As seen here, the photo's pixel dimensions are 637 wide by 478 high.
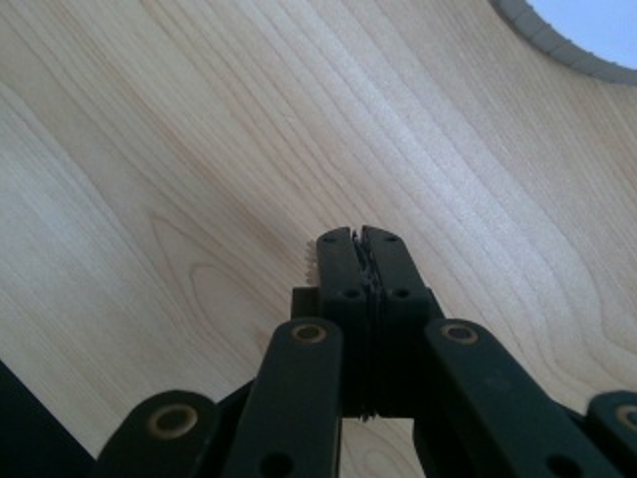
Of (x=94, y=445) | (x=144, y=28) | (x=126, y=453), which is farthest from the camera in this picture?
(x=94, y=445)

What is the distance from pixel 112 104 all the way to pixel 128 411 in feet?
0.459

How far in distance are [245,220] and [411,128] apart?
0.082m

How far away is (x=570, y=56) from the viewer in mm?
176

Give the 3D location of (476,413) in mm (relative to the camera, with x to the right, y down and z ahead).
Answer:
(20, 22, 53)

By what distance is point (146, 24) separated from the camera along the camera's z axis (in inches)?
7.15

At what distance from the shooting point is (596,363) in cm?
19.9

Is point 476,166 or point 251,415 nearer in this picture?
point 251,415

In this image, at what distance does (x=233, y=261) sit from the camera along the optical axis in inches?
7.62

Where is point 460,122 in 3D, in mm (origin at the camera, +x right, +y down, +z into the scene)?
(61, -50, 186)

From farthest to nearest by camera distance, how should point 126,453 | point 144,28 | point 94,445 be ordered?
1. point 94,445
2. point 144,28
3. point 126,453

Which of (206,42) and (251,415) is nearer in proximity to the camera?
(251,415)

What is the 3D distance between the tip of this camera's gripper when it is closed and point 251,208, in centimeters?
9.0

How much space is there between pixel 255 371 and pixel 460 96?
152 mm

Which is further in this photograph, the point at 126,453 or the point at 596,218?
the point at 596,218

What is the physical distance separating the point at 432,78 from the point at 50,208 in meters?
0.176

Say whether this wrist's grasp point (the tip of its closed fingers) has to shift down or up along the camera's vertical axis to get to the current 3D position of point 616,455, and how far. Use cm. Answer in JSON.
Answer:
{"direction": "down", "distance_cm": 1.9}

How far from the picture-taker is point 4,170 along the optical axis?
18.9cm

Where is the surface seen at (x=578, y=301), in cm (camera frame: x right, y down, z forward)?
(11.8, 2.9, 19.6)

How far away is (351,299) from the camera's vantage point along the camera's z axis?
8.0cm

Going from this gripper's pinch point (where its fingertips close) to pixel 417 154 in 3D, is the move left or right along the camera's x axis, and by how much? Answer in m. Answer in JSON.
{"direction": "right", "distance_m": 0.034}

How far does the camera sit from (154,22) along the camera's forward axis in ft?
0.595

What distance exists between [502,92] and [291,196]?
0.331 feet

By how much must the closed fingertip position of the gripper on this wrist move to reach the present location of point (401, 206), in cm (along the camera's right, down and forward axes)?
(2.7, -2.1, 7.8)

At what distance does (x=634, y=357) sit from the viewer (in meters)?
0.199

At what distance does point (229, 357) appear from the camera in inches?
7.84

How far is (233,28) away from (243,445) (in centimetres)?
17.6
